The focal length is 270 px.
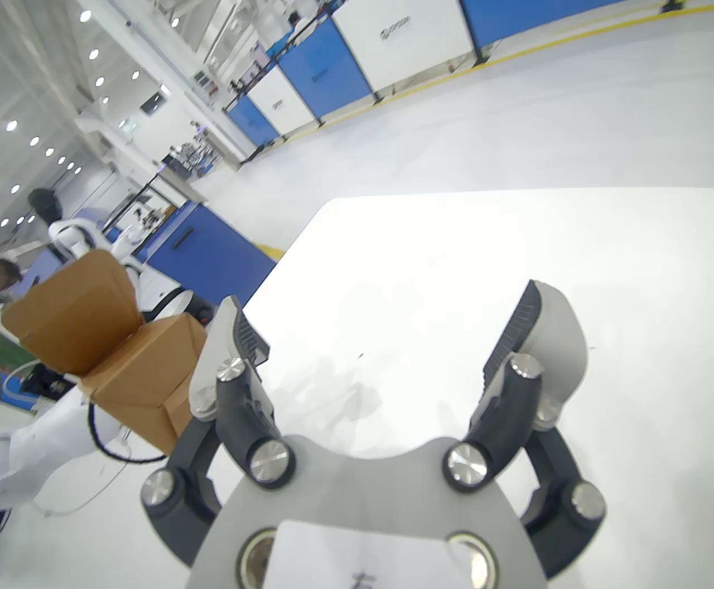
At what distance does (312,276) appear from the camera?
0.665m

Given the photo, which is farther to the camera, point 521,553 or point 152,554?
point 152,554

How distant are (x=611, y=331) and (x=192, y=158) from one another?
7.738 meters

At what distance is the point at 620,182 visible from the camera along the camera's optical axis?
3.777 ft

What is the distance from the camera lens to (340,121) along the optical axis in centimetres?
423.3

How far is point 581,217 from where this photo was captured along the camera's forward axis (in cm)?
39.2

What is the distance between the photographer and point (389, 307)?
48.1cm

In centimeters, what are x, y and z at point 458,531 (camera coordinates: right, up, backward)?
(1.7, -4.8, -4.9)

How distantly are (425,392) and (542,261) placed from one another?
25.0 centimetres

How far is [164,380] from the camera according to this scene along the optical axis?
19.1 cm

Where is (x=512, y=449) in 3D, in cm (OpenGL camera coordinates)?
(3.4, -3.9, -6.2)

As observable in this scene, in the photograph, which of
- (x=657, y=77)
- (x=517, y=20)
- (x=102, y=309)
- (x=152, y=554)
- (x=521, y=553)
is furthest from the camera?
(x=517, y=20)

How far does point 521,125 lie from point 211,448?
227.6cm

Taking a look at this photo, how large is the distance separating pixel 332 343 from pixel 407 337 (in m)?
0.153

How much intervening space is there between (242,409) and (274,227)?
10.370 feet

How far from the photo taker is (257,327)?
66.7 centimetres

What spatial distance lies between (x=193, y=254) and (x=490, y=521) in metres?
1.619

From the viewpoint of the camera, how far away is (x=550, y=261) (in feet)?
1.236

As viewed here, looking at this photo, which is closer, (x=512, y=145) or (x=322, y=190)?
(x=512, y=145)

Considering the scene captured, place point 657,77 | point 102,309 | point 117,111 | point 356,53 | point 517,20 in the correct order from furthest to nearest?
point 117,111 > point 356,53 > point 517,20 > point 657,77 > point 102,309

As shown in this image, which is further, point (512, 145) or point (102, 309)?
point (512, 145)

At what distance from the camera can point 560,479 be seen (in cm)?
6.9

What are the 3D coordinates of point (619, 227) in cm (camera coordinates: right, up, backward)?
(33.9, 7.7, -35.5)
